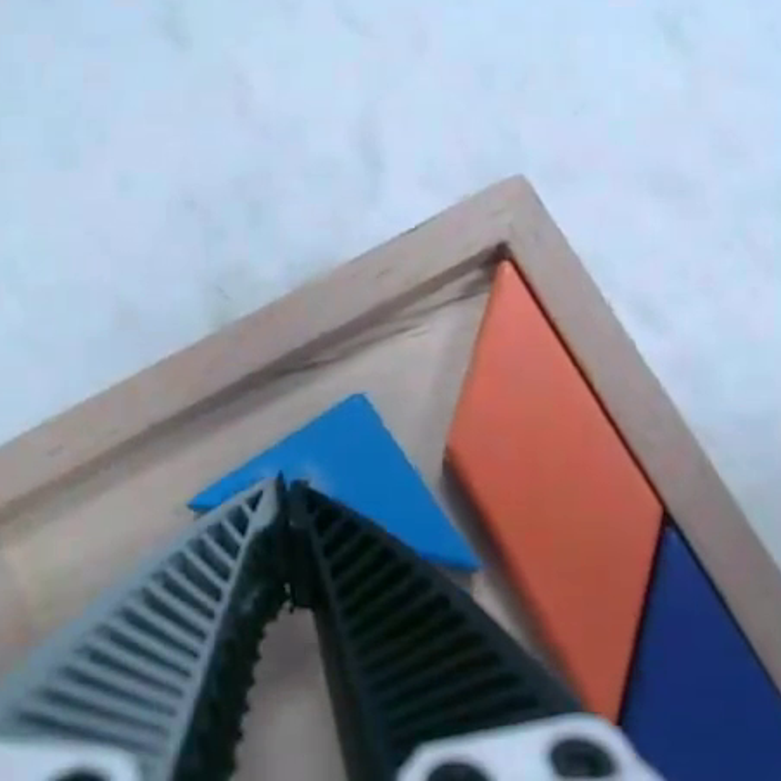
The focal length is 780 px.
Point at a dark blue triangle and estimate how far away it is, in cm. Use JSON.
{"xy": [721, 676], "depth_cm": 11.7}
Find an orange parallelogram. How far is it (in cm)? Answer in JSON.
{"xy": [546, 469], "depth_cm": 12.5}
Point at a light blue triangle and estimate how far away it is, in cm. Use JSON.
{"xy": [360, 453], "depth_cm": 13.1}
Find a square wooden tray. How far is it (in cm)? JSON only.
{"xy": [211, 355], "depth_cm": 13.7}
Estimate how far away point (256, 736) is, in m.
0.128
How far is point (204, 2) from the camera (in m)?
0.164
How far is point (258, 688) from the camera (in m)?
0.130
